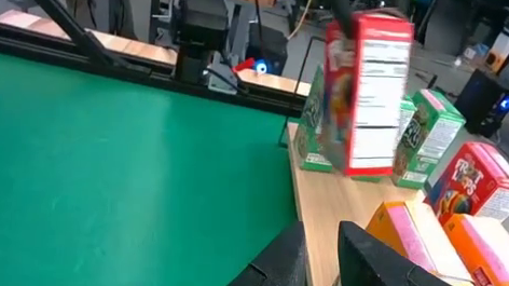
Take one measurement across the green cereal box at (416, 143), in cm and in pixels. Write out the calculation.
Real size: about 12.8 cm
Opposite edges: (393, 180), (446, 98)
Apparent size = sqrt((446 - 393)^2 + (180 - 98)^2) = 98 px
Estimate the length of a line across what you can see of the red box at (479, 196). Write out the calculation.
Real size: about 8.1 cm
Opposite edges: (448, 165), (503, 220)
Apparent size = sqrt((503 - 448)^2 + (220 - 165)^2) = 78 px
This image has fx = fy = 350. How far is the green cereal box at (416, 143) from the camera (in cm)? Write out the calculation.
Depth = focal length * real size / apparent size = 350 * 12.8 / 98 = 45.7 cm
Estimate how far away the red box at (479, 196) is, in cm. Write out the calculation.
Depth = focal length * real size / apparent size = 350 * 8.1 / 78 = 36.3 cm
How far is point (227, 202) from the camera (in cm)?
43.9
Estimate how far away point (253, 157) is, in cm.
53.1
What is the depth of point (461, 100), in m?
3.403
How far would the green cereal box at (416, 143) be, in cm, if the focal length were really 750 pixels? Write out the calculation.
Depth = focal length * real size / apparent size = 750 * 12.8 / 98 = 98.0 cm
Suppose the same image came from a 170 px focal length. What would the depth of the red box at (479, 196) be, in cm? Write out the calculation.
Depth = focal length * real size / apparent size = 170 * 8.1 / 78 = 17.7 cm
